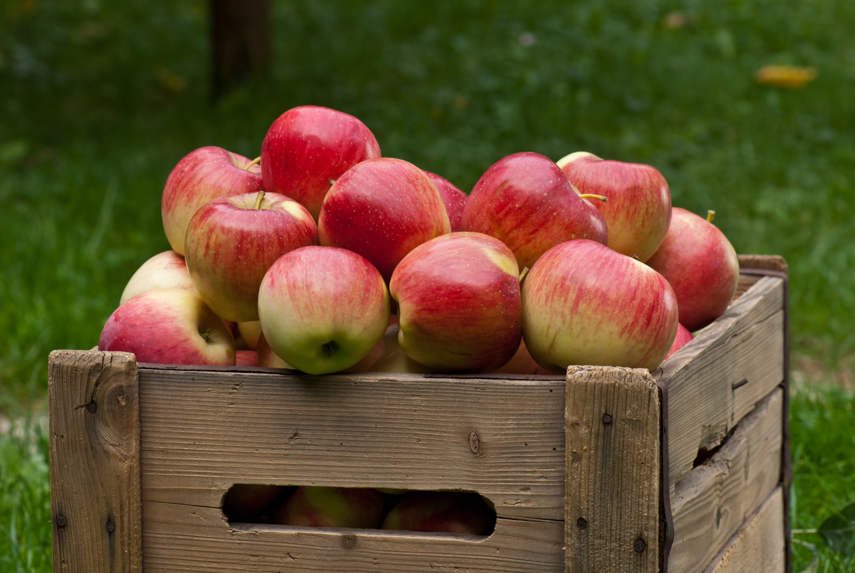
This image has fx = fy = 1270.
Input: Guess how far the yellow-green apple near (596, 310) is from the lens. Tell me briefly.
Output: About 25.4 in from the camera.
Input: Would you say the spot at pixel (476, 339) sits under 60 in away from the camera? (yes/no)
Output: yes
Input: Estimate how far from the lens the spot at pixel (194, 438) is. Answer in a sentence.
Output: That's 26.1 in.
Input: What is the distance between the camera and the spot at pixel (218, 410)? Tell me briefly.
Output: Roughly 26.0 in.
Input: Find the depth of the spot at pixel (278, 459). Tell me briefly.
Output: Estimated at 25.9 in.
Input: How far does the yellow-green apple near (596, 310) sit from the spot at pixel (278, 459)? Tell me briefly.
Output: About 7.1 in, straight-line.
